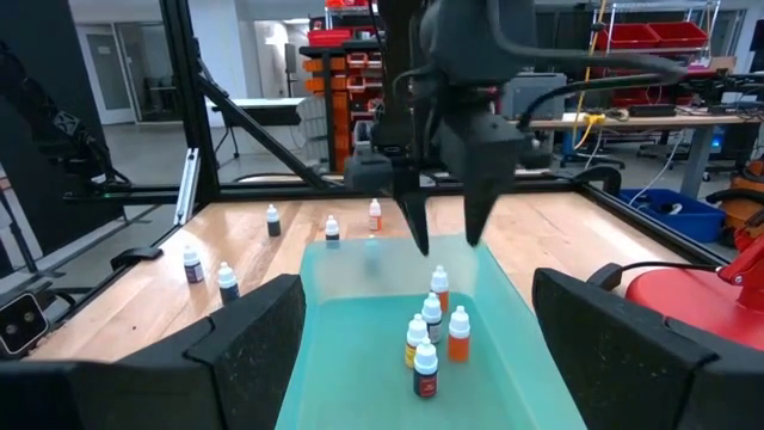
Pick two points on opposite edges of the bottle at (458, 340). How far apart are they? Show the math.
Physical span ≈ 4.8 cm
Edge pixels: (457, 361), (460, 306)
Apparent span = √((460 - 457)² + (361 - 306)²) = 55 px
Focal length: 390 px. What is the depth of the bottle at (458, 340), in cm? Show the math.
Distance from the camera = focal length · physical span / apparent span = 390 · 4.8 / 55 = 34.0 cm
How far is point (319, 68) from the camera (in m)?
2.425
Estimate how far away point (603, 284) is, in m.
0.402
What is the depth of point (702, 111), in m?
2.272
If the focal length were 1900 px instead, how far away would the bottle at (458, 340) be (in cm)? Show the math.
Distance from the camera = focal length · physical span / apparent span = 1900 · 4.8 / 55 = 165.8 cm
